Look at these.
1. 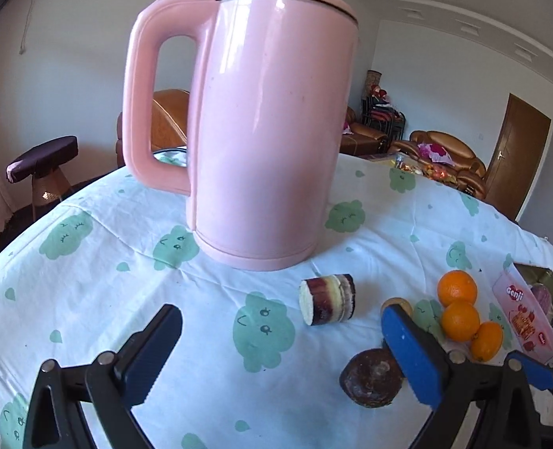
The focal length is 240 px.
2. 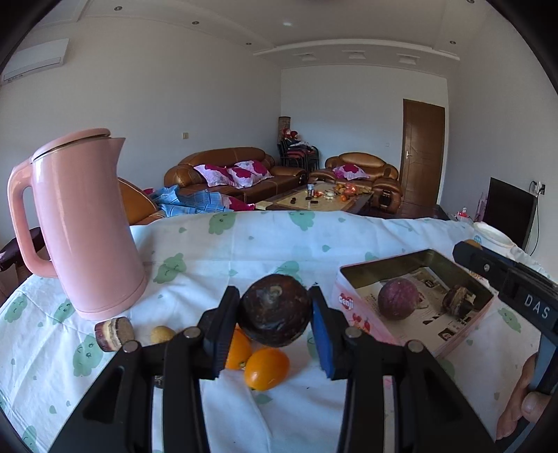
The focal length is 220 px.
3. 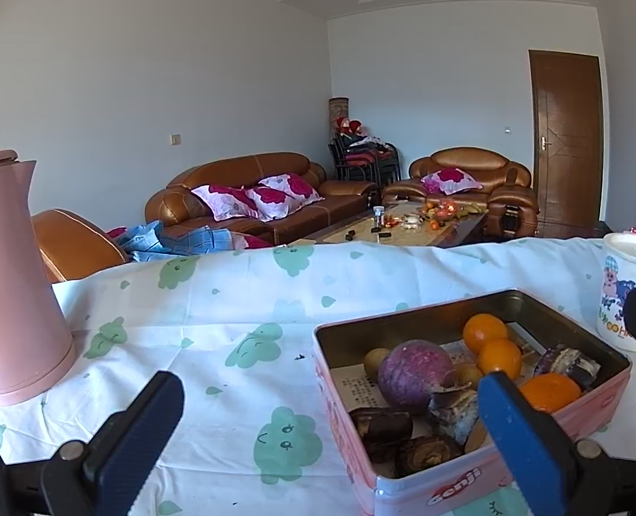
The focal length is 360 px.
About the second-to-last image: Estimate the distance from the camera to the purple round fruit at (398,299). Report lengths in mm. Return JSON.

{"value_mm": 195}

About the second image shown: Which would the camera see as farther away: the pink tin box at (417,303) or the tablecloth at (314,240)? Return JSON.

{"value": "tablecloth"}

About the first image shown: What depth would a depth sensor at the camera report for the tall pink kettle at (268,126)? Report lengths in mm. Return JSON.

{"value_mm": 156}

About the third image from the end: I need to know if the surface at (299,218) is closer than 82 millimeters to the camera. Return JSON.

{"value": false}

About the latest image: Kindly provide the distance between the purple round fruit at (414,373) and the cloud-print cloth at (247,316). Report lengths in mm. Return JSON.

{"value_mm": 196}

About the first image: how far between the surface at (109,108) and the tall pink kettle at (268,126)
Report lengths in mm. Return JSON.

{"value_mm": 2208}

